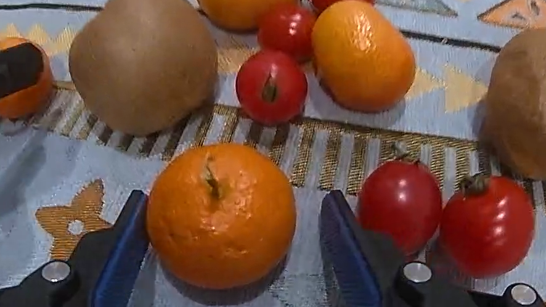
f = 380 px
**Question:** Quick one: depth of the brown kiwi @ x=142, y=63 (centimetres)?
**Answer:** Approximately 13.3 centimetres.

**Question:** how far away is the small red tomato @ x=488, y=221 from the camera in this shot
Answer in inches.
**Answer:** Approximately 3.5 inches.

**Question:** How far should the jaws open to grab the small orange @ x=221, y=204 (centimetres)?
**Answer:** Approximately 4.2 centimetres.

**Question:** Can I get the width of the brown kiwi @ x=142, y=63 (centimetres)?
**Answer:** Approximately 5.8 centimetres.

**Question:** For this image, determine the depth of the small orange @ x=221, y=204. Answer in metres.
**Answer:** Approximately 0.096 metres.

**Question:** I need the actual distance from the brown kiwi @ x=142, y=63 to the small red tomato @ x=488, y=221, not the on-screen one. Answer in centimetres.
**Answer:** Approximately 12.5 centimetres.

